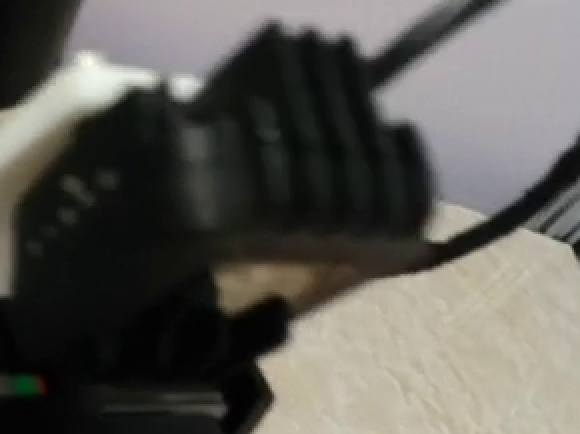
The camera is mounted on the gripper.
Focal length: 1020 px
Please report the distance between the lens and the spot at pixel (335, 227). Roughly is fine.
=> 100 millimeters
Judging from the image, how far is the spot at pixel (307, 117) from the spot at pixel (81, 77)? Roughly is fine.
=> 29 millimeters
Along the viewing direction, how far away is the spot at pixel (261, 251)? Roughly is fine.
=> 100 millimeters
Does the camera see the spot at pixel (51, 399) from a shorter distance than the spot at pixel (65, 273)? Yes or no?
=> No
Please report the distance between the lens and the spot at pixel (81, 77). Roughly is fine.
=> 113 millimeters
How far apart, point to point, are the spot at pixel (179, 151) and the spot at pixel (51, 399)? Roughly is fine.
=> 74 millimeters
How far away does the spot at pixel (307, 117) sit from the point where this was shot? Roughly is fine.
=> 99 millimeters
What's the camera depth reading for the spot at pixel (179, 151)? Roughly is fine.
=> 96 millimeters
